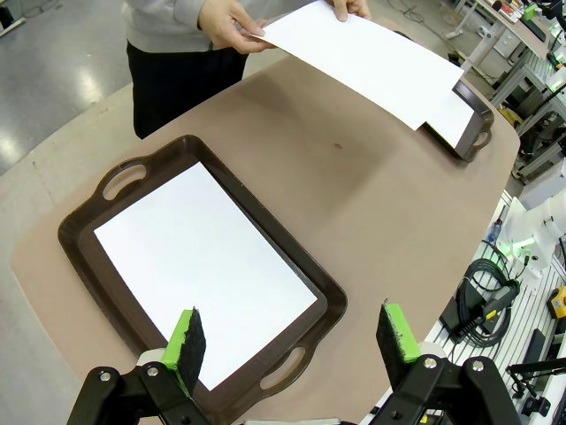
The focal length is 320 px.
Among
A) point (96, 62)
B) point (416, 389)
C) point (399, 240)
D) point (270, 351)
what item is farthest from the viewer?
point (96, 62)

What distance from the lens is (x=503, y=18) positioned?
1.341 metres

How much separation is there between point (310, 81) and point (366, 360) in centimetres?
56.6

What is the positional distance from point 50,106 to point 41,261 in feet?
5.381

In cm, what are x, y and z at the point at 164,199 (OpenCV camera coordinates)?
(-18.9, -2.7, 48.6)

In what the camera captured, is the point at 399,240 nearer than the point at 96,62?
Yes

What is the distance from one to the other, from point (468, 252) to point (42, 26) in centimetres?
311.5

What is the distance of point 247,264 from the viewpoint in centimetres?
47.5

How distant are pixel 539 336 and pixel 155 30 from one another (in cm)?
127.6

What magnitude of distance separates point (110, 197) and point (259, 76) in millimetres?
392

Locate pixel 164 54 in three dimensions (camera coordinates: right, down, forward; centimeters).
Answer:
(-26.6, -36.7, 62.7)

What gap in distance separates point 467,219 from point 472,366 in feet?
2.032

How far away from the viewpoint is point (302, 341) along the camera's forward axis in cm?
44.7

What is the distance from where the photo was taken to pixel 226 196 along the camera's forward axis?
1.675 ft

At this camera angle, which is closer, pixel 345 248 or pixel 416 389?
pixel 416 389

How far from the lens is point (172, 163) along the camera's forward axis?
1.688ft

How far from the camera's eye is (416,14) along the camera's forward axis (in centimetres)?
258.6

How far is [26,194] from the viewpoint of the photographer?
1268mm

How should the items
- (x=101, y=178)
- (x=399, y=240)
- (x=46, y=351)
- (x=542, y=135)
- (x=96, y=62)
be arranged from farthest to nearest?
(x=542, y=135) → (x=96, y=62) → (x=46, y=351) → (x=399, y=240) → (x=101, y=178)

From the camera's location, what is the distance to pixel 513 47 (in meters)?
2.721

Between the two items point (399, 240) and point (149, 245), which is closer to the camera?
point (149, 245)

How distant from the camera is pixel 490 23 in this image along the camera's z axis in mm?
2976

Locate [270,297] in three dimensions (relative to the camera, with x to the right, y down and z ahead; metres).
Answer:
(-0.018, 0.121, 0.463)
